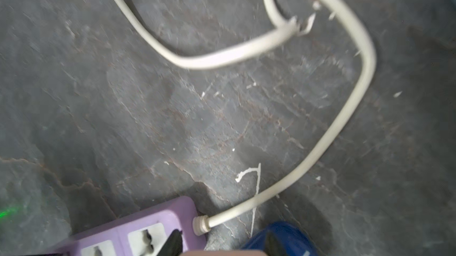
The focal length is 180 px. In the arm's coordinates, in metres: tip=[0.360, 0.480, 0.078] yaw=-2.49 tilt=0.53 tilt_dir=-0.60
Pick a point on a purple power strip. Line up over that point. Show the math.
Purple power strip: at (174, 213)
Going straight down, the gripper lands at: (227, 238)
Error right in the image ≈ -0.045 m
Error up in the image ≈ -0.001 m
Image right, in the arm's axes = (cos(yaw), sin(yaw)) = (cos(-2.49), sin(-2.49)) = (-0.795, -0.606)
Image up, in the arm's axes = (-sin(yaw), cos(yaw)) = (0.606, -0.795)
Move = error right * image right + error up * image up = -0.045 * (-0.795, -0.606) + (-0.001) * (0.606, -0.795) = (0.035, 0.028) m
Target = tip + move = (0.360, 0.480) + (0.035, 0.028) = (0.395, 0.508) m
Distance to move = sqrt(0.035^2 + 0.028^2) = 0.045 m
Lined up before moving (within 0.02 m)? 0.045 >= 0.02, so no
